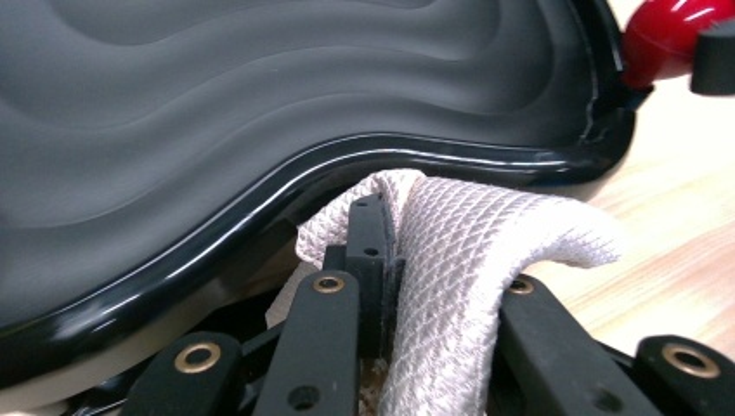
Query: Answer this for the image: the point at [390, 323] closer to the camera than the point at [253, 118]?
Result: Yes
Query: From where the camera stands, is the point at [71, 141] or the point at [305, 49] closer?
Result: The point at [71, 141]
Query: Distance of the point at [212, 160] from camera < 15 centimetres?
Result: Yes
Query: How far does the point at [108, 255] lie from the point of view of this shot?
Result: Around 10.2 centimetres
